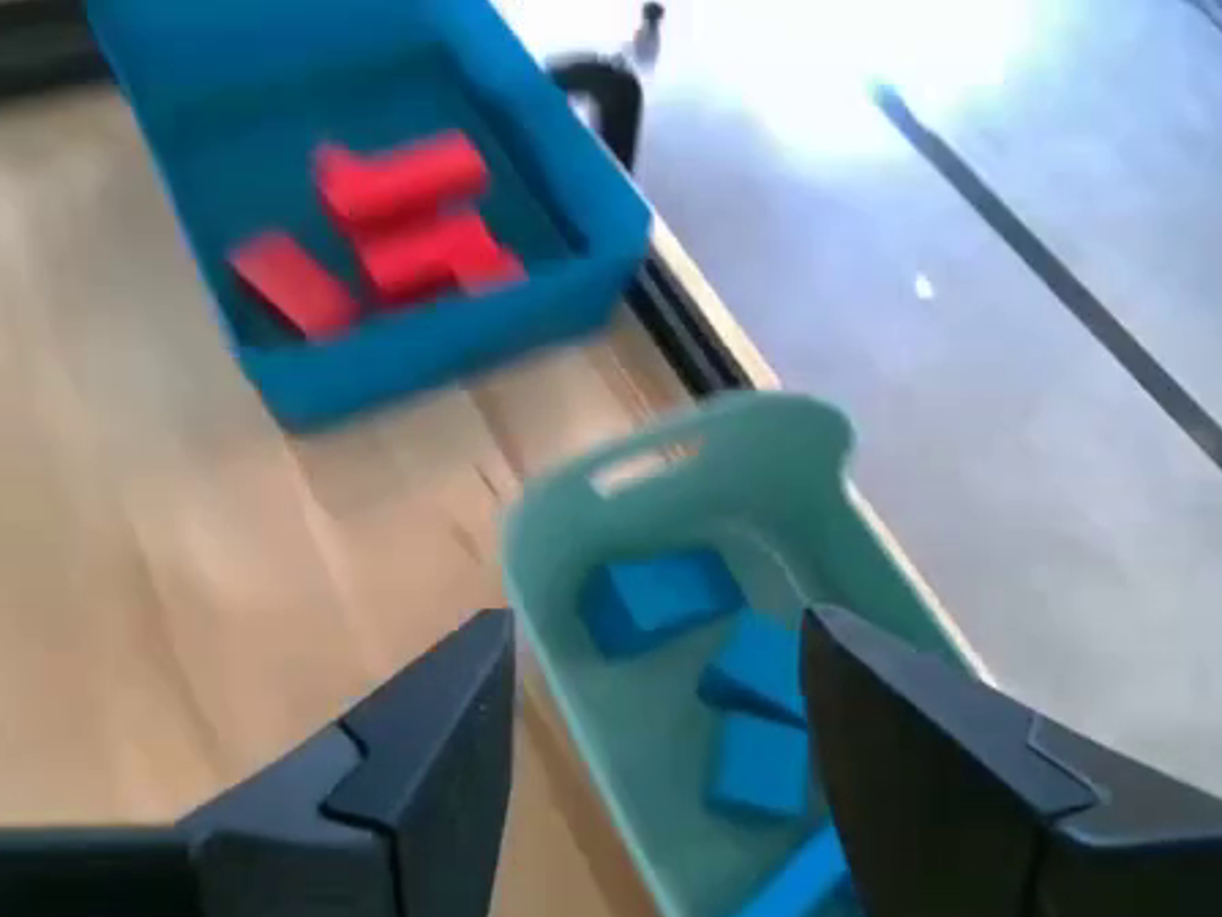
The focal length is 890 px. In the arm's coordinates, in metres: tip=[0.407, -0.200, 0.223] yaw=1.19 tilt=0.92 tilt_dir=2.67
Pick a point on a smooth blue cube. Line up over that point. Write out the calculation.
Smooth blue cube: pixel (759, 787)
Where the gripper would land: (540, 902)
Offset right in the image ≈ 0.071 m
Offset up in the image ≈ 0.032 m
Image right, in the arm's axes = (cos(yaw), sin(yaw)) = (cos(1.19), sin(1.19)) = (0.372, 0.928)
Image up, in the arm's axes = (-sin(yaw), cos(yaw)) = (-0.928, 0.372)
Move = offset right × image right + offset up × image up = 0.071 × (0.372, 0.928) + 0.032 × (-0.928, 0.372) = (-0.003, 0.078) m
New position = tip + move = (0.407, -0.200) + (-0.003, 0.078) = (0.404, -0.122) m
Length of the move = √((-0.003)² + 0.078²) = 0.078 m
Lined up already (within 0.02 m)? 0.078 ≥ 0.02, so no
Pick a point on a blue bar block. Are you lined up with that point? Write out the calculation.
Blue bar block: pixel (746, 678)
Where the gripper would land: (540, 902)
Offset right in the image ≈ 0.069 m
Offset up in the image ≈ 0.070 m
Image right, in the arm's axes = (cos(yaw), sin(yaw)) = (cos(1.19), sin(1.19)) = (0.372, 0.928)
Image up, in the arm's axes = (-sin(yaw), cos(yaw)) = (-0.928, 0.372)
Move = offset right × image right + offset up × image up = 0.069 × (0.372, 0.928) + 0.070 × (-0.928, 0.372) = (-0.039, 0.090) m
New position = tip + move = (0.407, -0.200) + (-0.039, 0.090) = (0.368, -0.110) m
Length of the move = √((-0.039)² + 0.090²) = 0.098 m
Lined up (within 0.02 m)? 0.098 ≥ 0.02, so no
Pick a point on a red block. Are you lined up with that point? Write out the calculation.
Red block: pixel (279, 271)
Where the gripper would land: (540, 902)
Offset right in the image ≈ -0.133 m
Offset up in the image ≈ 0.268 m
Image right, in the arm's axes = (cos(yaw), sin(yaw)) = (cos(1.19), sin(1.19)) = (0.372, 0.928)
Image up, in the arm's axes = (-sin(yaw), cos(yaw)) = (-0.928, 0.372)
Move = offset right × image right + offset up × image up = -0.133 × (0.372, 0.928) + 0.268 × (-0.928, 0.372) = (-0.298, -0.024) m
New position = tip + move = (0.407, -0.200) + (-0.298, -0.024) = (0.109, -0.224) m
Length of the move = √((-0.298)² + (-0.024)²) = 0.299 m
Lined up (within 0.02 m)? 0.299 ≥ 0.02, so no
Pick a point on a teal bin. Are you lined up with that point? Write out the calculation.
Teal bin: pixel (721, 478)
Where the gripper would land: (540, 902)
Offset right in the image ≈ 0.066 m
Offset up in the image ≈ 0.152 m
Image right, in the arm's axes = (cos(yaw), sin(yaw)) = (cos(1.19), sin(1.19)) = (0.372, 0.928)
Image up, in the arm's axes = (-sin(yaw), cos(yaw)) = (-0.928, 0.372)
Move = offset right × image right + offset up × image up = 0.066 × (0.372, 0.928) + 0.152 × (-0.928, 0.372) = (-0.117, 0.118) m
New position = tip + move = (0.407, -0.200) + (-0.117, 0.118) = (0.290, -0.082) m
Length of the move = √((-0.117)² + 0.118²) = 0.166 m
Lined up (within 0.02 m)? 0.166 ≥ 0.02, so no
